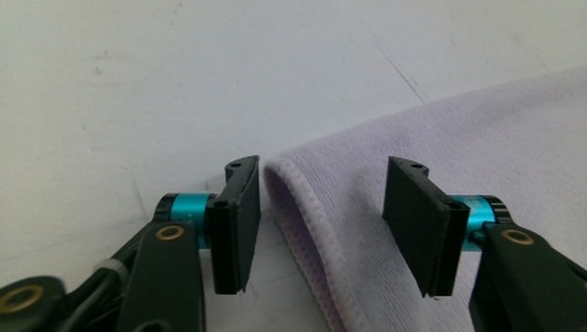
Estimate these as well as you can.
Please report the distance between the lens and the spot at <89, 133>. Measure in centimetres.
11.0 centimeters.
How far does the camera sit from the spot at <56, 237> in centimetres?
9.0 centimeters.
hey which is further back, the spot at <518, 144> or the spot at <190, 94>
The spot at <518, 144>.
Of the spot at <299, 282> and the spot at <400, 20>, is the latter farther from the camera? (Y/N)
Y.
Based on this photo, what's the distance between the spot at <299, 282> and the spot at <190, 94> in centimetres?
8.9 centimeters.
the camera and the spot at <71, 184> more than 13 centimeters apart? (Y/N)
N.
